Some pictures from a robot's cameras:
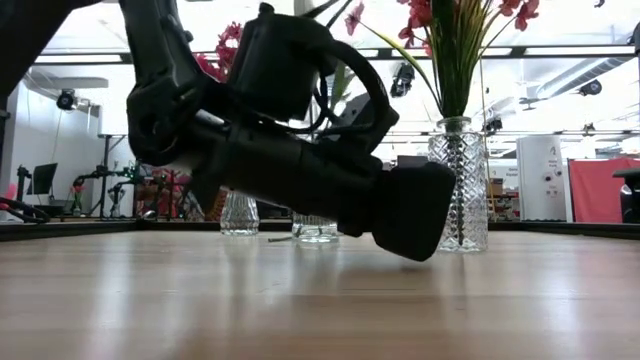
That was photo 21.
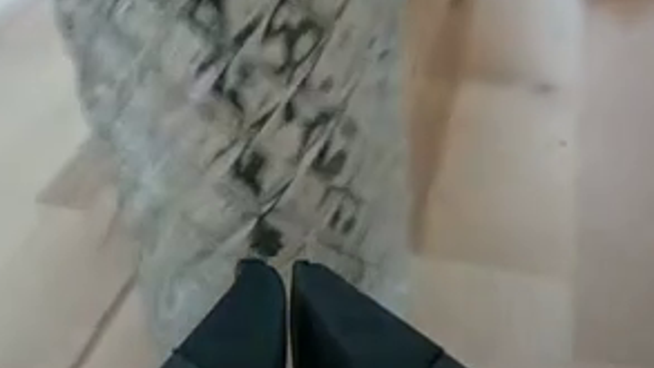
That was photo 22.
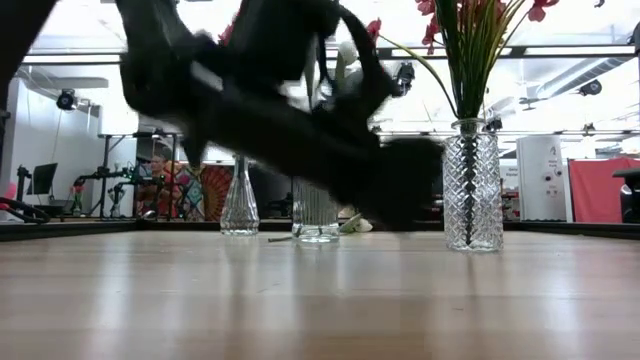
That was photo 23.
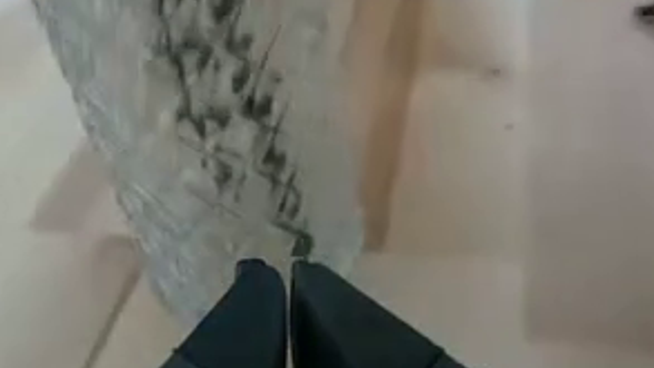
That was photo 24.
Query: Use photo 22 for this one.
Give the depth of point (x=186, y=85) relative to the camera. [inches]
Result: 4.6 inches.
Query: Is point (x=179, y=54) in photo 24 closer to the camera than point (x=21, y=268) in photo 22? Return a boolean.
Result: True
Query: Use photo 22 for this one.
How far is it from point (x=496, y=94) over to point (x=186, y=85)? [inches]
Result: 5.2 inches.
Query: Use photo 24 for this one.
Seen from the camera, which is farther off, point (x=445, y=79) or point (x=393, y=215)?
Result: Point (x=445, y=79).
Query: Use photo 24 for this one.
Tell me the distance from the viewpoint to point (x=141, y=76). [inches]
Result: 4.7 inches.
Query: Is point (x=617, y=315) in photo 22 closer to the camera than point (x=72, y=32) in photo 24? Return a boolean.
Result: False
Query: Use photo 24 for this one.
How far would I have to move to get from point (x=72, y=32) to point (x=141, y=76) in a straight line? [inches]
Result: 0.5 inches.
